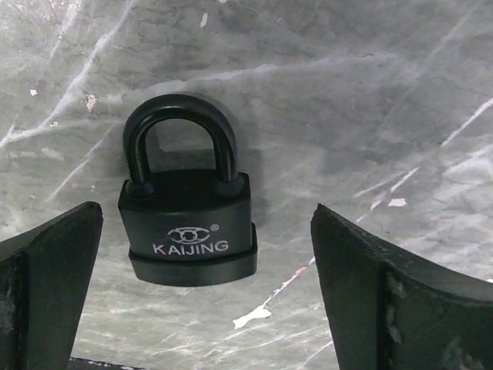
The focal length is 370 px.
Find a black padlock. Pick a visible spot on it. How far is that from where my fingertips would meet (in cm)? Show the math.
Where the fingertips would meet: pixel (205, 210), depth ≈ 14.9 cm
Black padlock: pixel (185, 207), depth ≈ 14.1 cm
Forward = object depth − fingertip depth = 14.1 − 14.9 = -0.8 cm
Right of the fingertips ≈ -0.7 cm
Down from the fingertips ≈ -0.2 cm
Straight-line distance = √(forward² + right² + down²) = √((-0.8)² + (-0.7)² + (-0.2)²) = 1.1 cm
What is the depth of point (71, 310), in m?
0.12
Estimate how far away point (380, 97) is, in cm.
13.7
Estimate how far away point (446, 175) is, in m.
0.17
